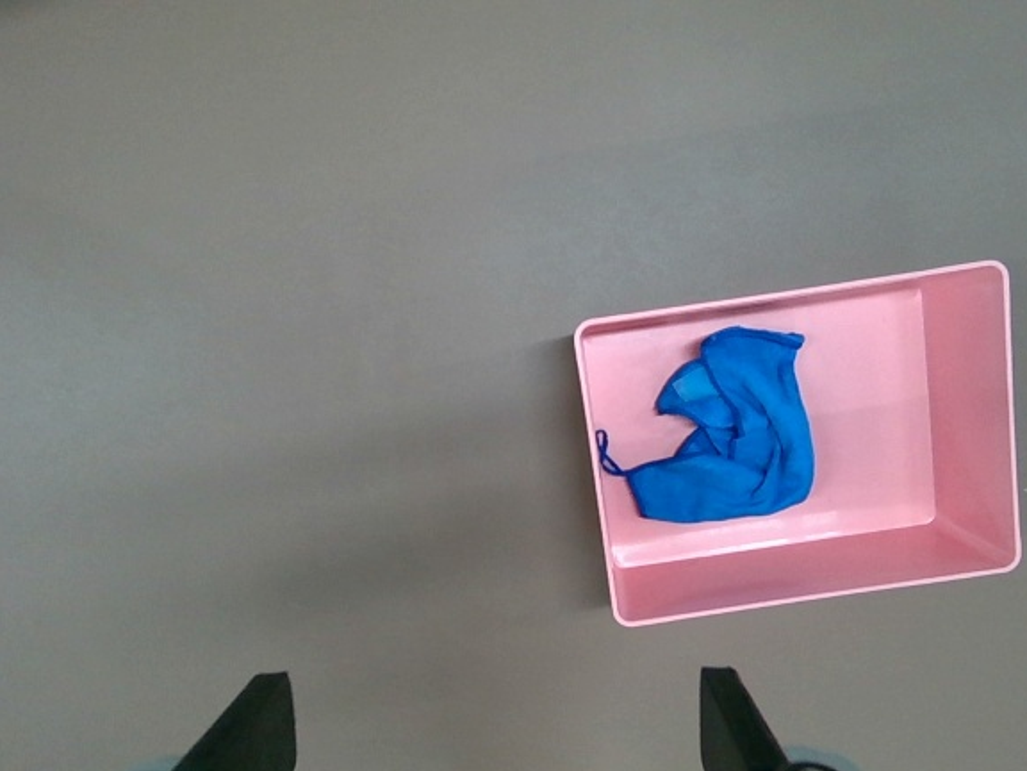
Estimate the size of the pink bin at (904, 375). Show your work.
True size ≈ 33.8 cm
Opposite edges: (595, 474), (1011, 414)
Size in the image = √((1011 - 595)² + (474 - 414)²) = 420 px
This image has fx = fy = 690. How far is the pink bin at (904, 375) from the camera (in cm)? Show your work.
Distance = focal length × true size / size in the image = 690 × 33.8 / 420 = 55.5 cm
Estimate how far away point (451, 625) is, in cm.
65.7
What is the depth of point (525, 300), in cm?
60.4
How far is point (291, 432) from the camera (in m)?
0.625
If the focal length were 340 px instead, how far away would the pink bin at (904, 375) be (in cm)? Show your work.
Distance = focal length × true size / size in the image = 340 × 33.8 / 420 = 27.4 cm
